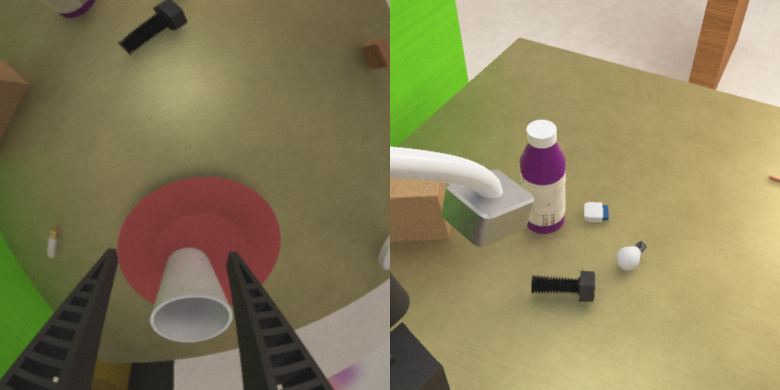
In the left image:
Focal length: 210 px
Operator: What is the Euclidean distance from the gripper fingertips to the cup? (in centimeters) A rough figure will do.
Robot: 15
